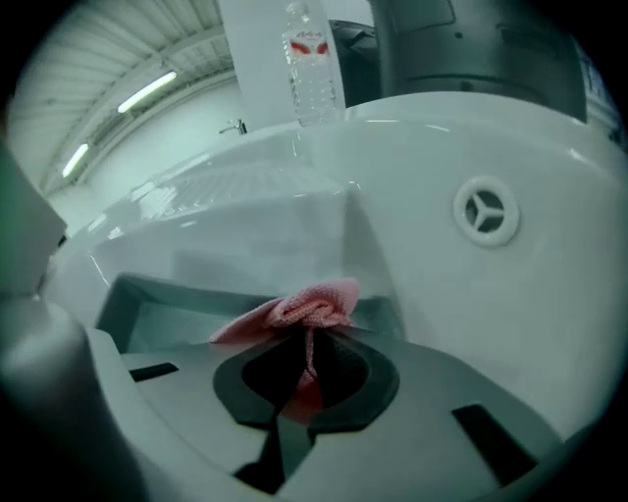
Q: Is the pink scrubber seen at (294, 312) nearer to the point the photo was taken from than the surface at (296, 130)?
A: Yep.
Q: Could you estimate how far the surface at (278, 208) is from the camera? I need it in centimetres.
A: 12.0 cm.
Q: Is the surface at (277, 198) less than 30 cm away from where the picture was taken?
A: Yep.
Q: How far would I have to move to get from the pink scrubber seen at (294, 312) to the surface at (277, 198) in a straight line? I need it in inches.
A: 3.5 in.
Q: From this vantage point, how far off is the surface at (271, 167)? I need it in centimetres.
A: 21.0 cm.
